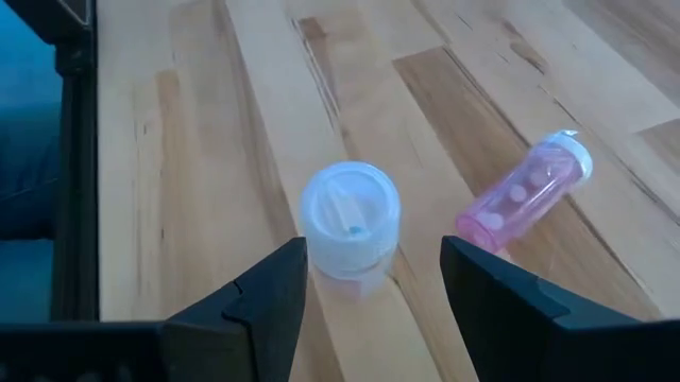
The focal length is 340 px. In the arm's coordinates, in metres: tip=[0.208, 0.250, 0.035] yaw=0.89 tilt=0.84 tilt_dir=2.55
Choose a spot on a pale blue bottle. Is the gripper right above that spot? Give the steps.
Pale blue bottle: pixel (350, 218)
Going straight down, the gripper lands at: (379, 249)
Error right in the picture ≈ -0.008 m
Error up in the picture ≈ 0.007 m
Picture right, in the arm's axes = (cos(yaw), sin(yaw)) = (cos(0.89), sin(0.89)) = (0.629, 0.777)
Picture up, in the arm's axes = (-sin(yaw), cos(yaw)) = (-0.777, 0.629)
Move = error right × picture right + error up × picture up = -0.008 × (0.629, 0.777) + 0.007 × (-0.777, 0.629) = (-0.010, -0.002) m
New position = tip + move = (0.208, 0.250) + (-0.010, -0.002) = (0.198, 0.248) m
Length of the move = √((-0.010)² + (-0.002)²) = 0.010 m
Lined up (within 0.02 m)? 0.010 < 0.02, so yes
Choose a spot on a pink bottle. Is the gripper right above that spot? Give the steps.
Pink bottle: pixel (523, 195)
Going straight down, the gripper lands at: (379, 249)
Error right in the picture ≈ 0.065 m
Error up in the picture ≈ 0.034 m
Picture right, in the arm's axes = (cos(yaw), sin(yaw)) = (cos(0.89), sin(0.89)) = (0.629, 0.777)
Picture up, in the arm's axes = (-sin(yaw), cos(yaw)) = (-0.777, 0.629)
Move = error right × picture right + error up × picture up = 0.065 × (0.629, 0.777) + 0.034 × (-0.777, 0.629) = (0.014, 0.072) m
New position = tip + move = (0.208, 0.250) + (0.014, 0.072) = (0.222, 0.322) m
Length of the move = √(0.014² + 0.072²) = 0.073 m
Lined up (within 0.02 m)? 0.073 ≥ 0.02, so no
